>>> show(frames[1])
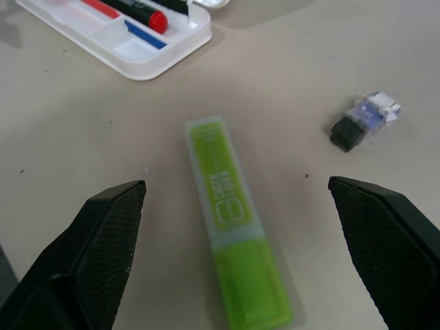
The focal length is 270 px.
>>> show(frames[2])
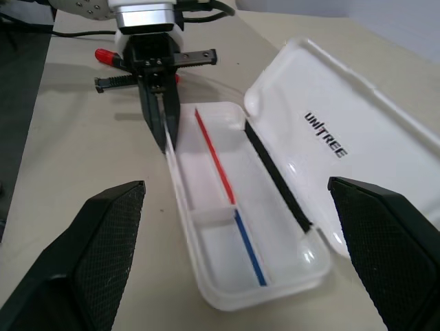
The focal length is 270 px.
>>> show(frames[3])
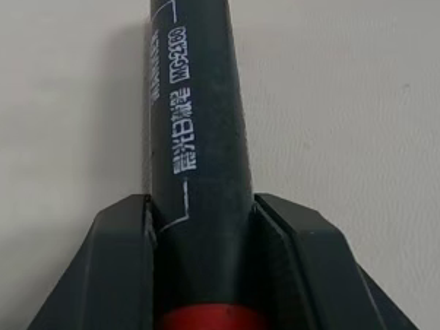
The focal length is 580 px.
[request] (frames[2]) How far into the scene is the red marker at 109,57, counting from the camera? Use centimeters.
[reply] approx. 33.6cm
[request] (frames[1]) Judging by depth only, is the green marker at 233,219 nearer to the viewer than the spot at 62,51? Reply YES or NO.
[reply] YES
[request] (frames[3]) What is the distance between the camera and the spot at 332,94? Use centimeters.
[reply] approx. 13.3cm
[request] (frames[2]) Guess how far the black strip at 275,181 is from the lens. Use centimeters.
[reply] approx. 24.0cm
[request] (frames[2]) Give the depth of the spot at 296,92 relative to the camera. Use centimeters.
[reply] approx. 26.6cm
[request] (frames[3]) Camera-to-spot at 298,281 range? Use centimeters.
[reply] approx. 7.1cm
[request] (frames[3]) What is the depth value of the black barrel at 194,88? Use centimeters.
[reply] approx. 10.8cm
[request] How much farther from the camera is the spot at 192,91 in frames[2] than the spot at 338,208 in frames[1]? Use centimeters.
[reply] 23.9cm
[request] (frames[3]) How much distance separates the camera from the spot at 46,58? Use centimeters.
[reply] approx. 14.3cm
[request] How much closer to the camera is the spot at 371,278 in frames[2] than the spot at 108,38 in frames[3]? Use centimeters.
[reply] 7.5cm
